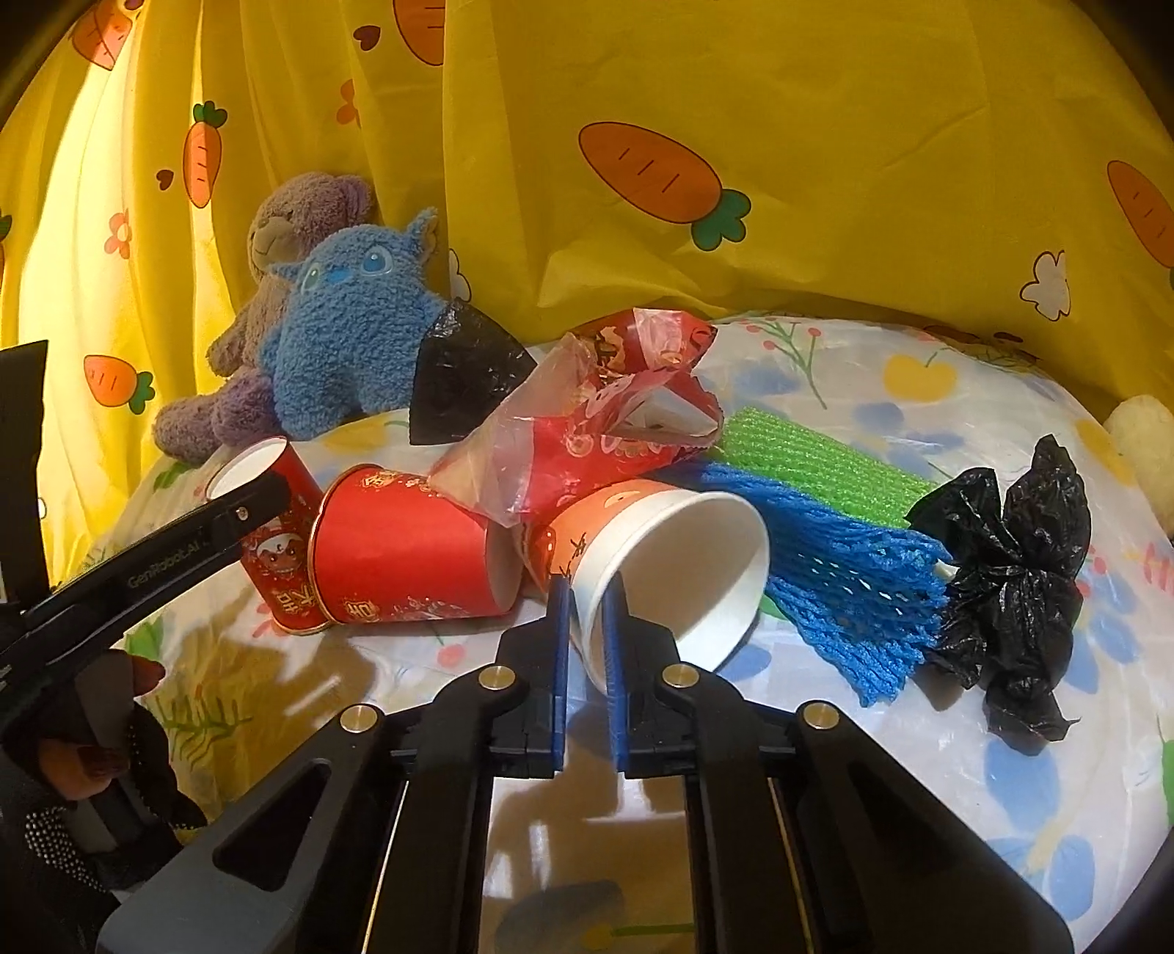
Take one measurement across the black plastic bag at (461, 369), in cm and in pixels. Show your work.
Physical size ~ 8.2 cm
Endpoints: (409, 427), (501, 327)
Size in the image = sqrt((501 - 409)**2 + (427 - 327)**2) = 136 px
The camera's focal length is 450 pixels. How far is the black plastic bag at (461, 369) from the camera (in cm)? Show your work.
Distance = focal length * physical size / size in the image = 450 * 8.2 / 136 = 27.1 cm
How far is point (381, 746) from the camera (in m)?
0.061
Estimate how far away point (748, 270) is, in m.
0.352
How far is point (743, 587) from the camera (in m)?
0.150
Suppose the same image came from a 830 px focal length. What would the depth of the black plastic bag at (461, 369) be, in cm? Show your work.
Distance = focal length * physical size / size in the image = 830 * 8.2 / 136 = 50.0 cm
